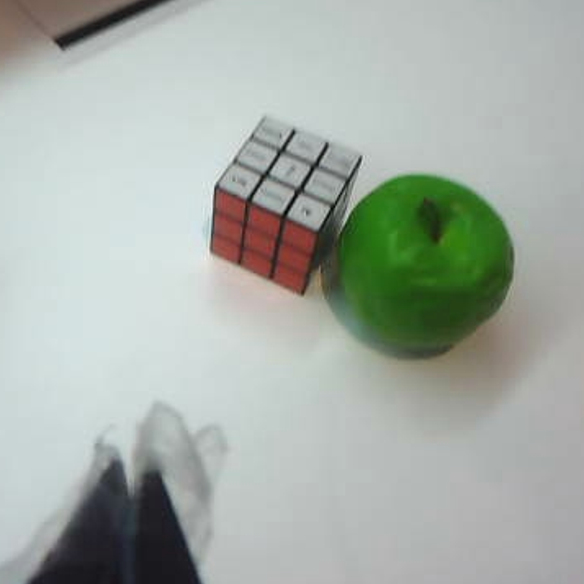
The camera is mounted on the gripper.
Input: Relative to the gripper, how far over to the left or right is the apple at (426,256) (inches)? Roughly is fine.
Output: Approximately 4 in to the right.
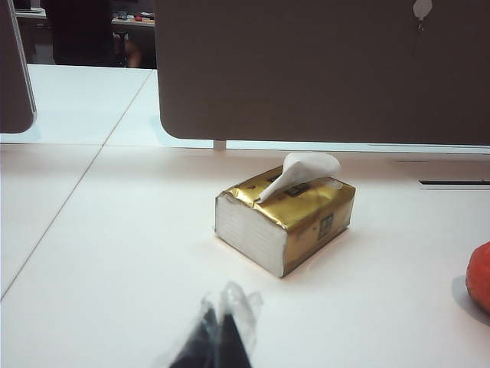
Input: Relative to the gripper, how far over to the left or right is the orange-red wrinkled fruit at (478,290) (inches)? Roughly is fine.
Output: Approximately 8 in to the right.
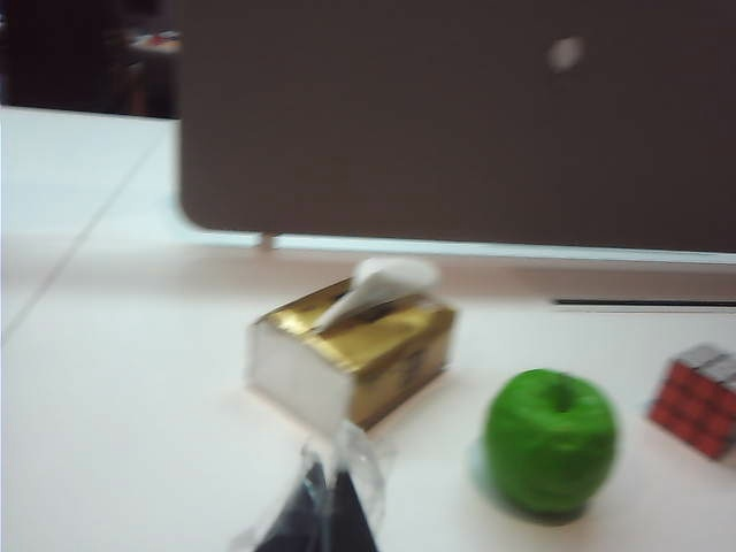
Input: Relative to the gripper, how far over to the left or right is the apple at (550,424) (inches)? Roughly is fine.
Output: Approximately 4 in to the right.
